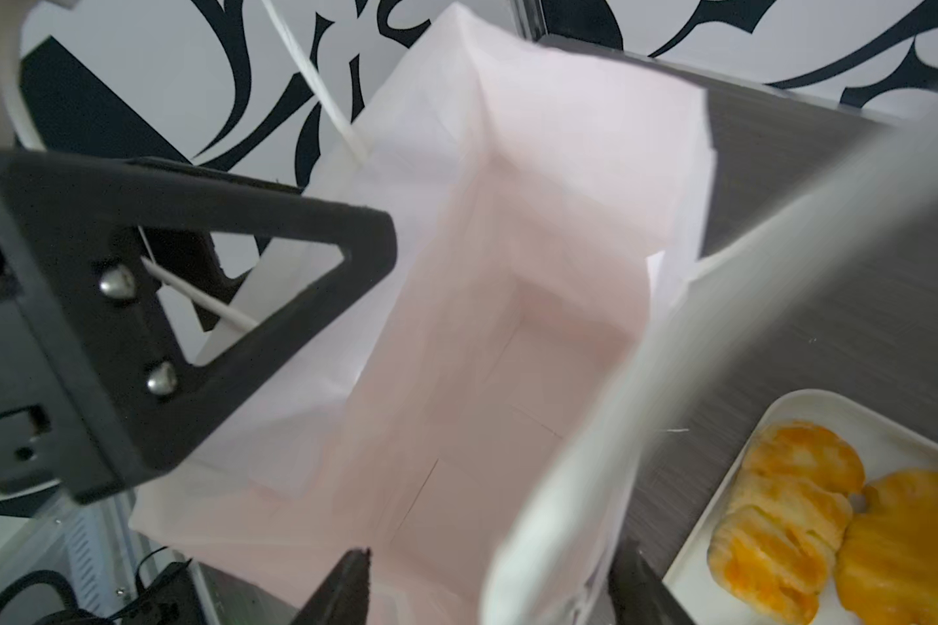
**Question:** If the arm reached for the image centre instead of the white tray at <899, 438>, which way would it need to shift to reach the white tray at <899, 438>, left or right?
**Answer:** right

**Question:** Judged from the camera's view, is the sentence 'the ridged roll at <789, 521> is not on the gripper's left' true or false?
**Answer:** true

